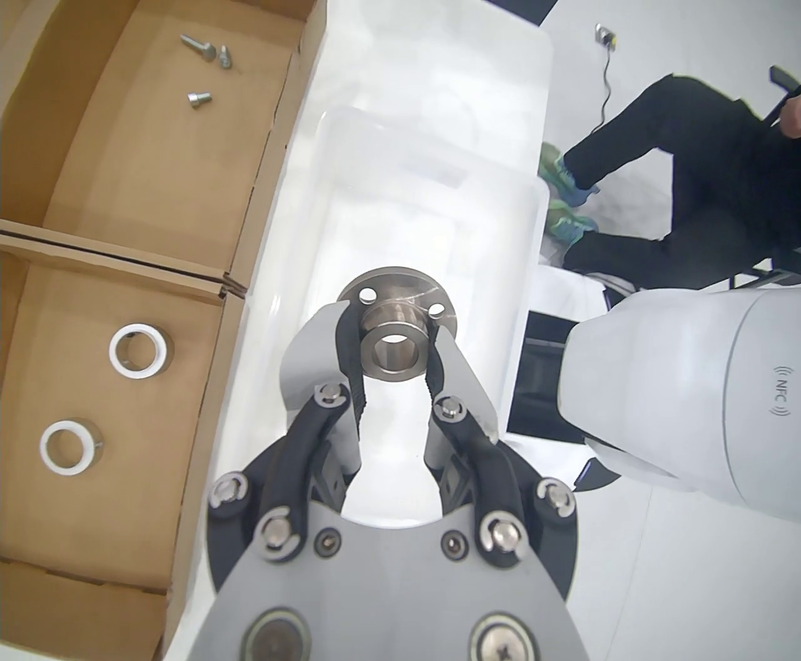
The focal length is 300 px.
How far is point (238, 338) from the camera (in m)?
0.289
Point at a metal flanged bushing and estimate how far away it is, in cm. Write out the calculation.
Pixel: (402, 303)
Edges: (383, 267), (420, 374)
Span in the image = √((420 − 383)² + (374 − 267)²) = 113 px
Physical span ≈ 4.8 cm
Depth = focal length × physical span / span in the image = 300 × 4.8 / 113 = 12.7 cm
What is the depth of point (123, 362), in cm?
25.9
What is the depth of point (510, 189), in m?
0.270
